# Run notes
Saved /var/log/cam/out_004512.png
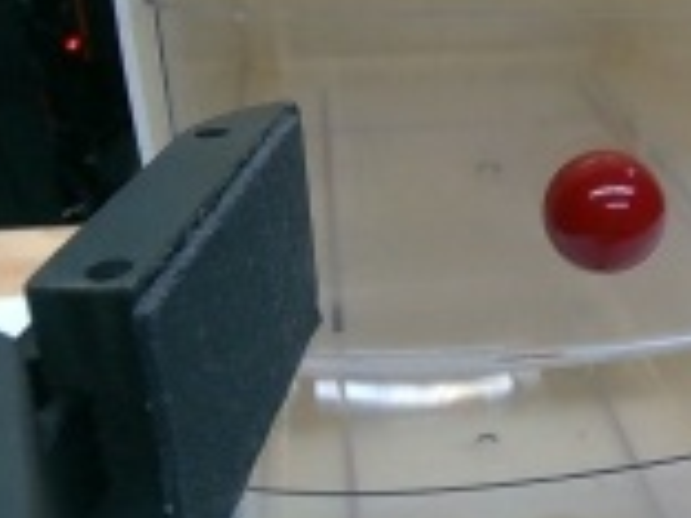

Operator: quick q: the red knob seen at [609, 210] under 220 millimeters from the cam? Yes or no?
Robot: yes
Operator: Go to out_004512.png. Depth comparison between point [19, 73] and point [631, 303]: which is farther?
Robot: point [19, 73]
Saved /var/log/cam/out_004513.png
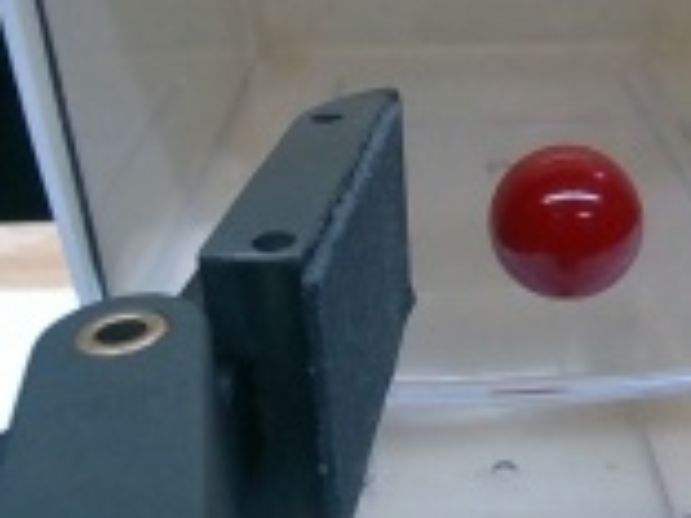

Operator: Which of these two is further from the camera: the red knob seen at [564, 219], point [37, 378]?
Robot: the red knob seen at [564, 219]
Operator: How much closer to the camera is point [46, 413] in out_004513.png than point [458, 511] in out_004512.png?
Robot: 113 millimeters
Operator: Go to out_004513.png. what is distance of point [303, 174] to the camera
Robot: 90 millimeters
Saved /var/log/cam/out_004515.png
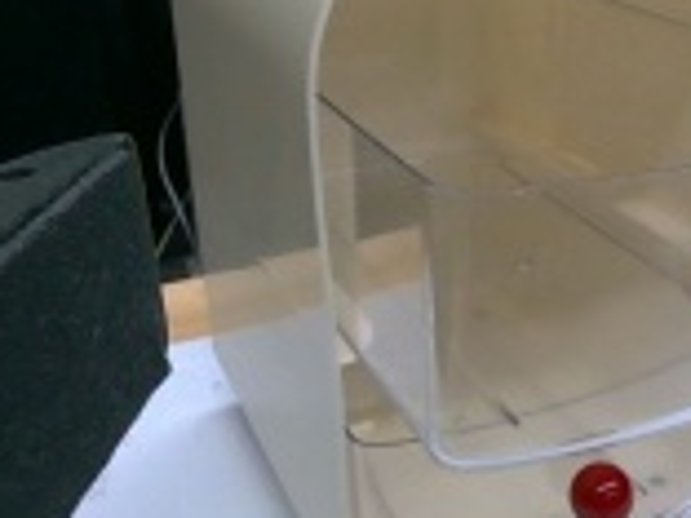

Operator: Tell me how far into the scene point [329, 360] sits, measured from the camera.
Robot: 229 millimeters
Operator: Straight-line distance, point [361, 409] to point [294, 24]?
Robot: 93 millimeters
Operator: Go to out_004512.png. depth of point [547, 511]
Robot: 184 millimeters
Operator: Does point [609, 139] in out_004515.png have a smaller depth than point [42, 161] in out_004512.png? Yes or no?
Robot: yes
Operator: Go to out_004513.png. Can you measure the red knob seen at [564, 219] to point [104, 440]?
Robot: 54 millimeters
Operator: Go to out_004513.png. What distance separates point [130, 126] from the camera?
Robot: 142 millimeters
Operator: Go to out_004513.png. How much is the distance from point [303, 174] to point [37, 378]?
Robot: 28 millimeters
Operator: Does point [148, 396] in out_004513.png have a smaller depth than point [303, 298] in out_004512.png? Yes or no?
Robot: yes
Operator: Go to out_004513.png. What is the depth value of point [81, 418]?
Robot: 70 millimeters
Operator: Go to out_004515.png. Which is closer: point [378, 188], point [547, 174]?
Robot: point [378, 188]
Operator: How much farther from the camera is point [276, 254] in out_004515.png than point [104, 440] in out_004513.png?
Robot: 188 millimeters
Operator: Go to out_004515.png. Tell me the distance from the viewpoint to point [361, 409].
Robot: 240 millimeters
